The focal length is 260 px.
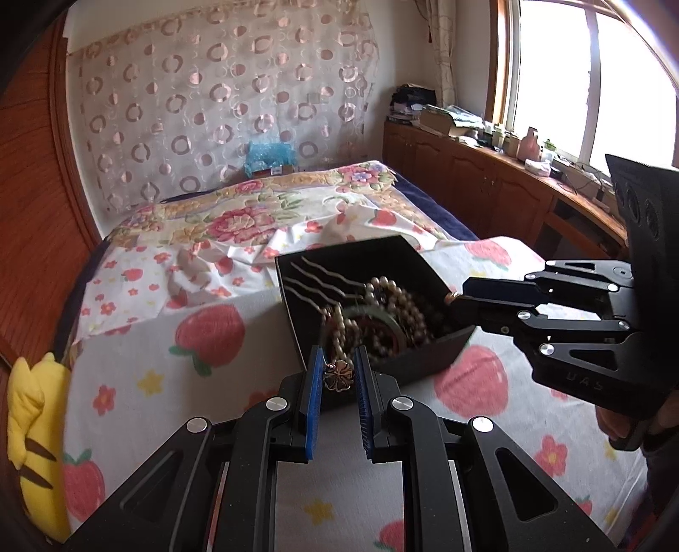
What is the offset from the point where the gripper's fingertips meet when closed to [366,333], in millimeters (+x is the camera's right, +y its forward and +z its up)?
(23, 86, -3)

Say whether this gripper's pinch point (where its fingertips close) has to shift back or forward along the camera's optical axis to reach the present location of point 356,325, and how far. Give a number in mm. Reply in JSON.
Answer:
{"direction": "forward", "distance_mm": 82}

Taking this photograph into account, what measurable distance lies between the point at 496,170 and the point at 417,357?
4.735 ft

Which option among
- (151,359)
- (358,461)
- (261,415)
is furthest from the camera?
(151,359)

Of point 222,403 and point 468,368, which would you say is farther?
point 468,368

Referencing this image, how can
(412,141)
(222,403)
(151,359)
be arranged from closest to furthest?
(222,403)
(151,359)
(412,141)

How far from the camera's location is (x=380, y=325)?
215mm

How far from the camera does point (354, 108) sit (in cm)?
168.9

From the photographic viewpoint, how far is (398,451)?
63mm

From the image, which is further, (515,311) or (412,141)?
(412,141)

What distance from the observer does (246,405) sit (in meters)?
0.18

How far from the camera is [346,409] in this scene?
0.18 metres

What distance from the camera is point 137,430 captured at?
149 millimetres

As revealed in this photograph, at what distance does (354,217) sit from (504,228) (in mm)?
970

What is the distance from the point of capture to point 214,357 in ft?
0.70

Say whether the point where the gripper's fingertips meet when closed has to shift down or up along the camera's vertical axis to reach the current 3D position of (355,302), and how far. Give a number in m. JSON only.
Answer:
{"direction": "up", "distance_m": 0.023}

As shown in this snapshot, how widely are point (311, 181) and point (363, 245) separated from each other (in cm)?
108.8

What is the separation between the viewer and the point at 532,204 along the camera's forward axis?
1.00 metres

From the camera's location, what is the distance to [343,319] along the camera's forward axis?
0.21 metres

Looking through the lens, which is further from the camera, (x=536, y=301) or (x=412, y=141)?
(x=412, y=141)

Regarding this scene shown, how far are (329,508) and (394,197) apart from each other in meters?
1.17

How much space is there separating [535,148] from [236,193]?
167.6 centimetres

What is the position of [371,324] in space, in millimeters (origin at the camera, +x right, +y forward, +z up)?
(27, 217, -30)

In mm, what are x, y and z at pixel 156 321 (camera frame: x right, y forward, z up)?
(-204, 239, -36)

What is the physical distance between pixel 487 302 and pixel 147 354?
0.30 meters

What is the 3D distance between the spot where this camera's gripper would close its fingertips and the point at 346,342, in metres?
0.08

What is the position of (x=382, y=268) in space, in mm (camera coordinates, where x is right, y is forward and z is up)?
(43, 262, 20)
